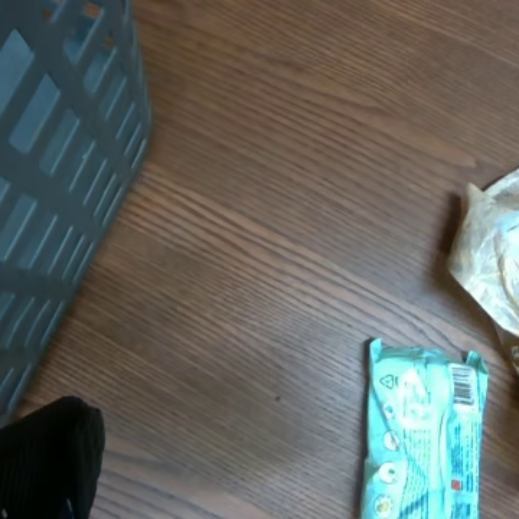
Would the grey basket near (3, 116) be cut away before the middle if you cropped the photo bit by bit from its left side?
yes

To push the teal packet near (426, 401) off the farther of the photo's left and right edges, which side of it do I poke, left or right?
right

